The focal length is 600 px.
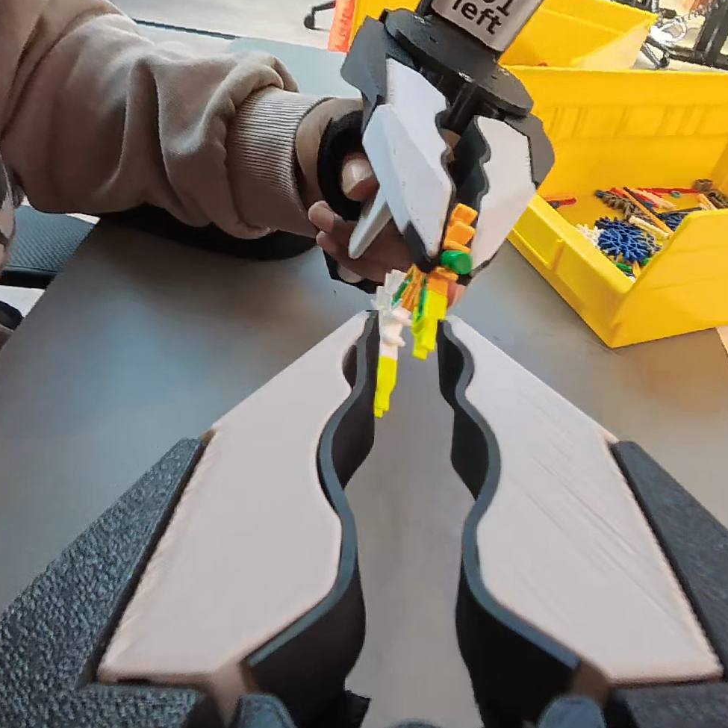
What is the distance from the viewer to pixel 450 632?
0.228 metres

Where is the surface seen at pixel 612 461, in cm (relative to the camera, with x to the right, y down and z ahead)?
(3.8, 1.5, 8.8)

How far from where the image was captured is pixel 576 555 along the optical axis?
2.90 inches

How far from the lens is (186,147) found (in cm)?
33.7

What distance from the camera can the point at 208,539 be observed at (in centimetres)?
8.0

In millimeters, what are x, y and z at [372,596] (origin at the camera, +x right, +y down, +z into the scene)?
(4, 93, 237)

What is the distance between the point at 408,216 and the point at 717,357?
294 mm

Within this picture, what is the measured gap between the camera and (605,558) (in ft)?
0.241

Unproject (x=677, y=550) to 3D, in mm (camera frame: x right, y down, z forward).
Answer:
(41, 24, 73)

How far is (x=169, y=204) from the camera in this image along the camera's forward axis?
379mm

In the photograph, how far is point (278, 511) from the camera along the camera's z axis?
8.4 centimetres

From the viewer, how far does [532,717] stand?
72 mm

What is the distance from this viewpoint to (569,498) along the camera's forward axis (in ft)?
0.271
